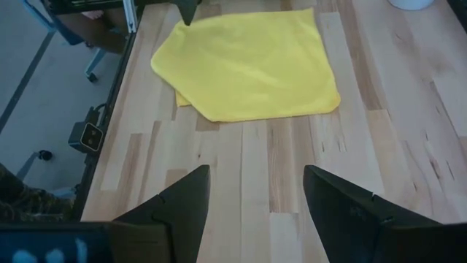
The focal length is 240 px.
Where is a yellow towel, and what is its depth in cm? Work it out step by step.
Location: (242, 62)
Edges: (158, 74), (326, 59)
Apparent size = √((326 - 158)² + (74 - 59)²) = 169 px
Real size ≈ 35.5 cm
Distance from the camera = focal length · real size / apparent size = 240 · 35.5 / 169 = 50.4 cm
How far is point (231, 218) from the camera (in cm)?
36.9
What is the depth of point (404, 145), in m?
0.384
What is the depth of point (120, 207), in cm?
39.8
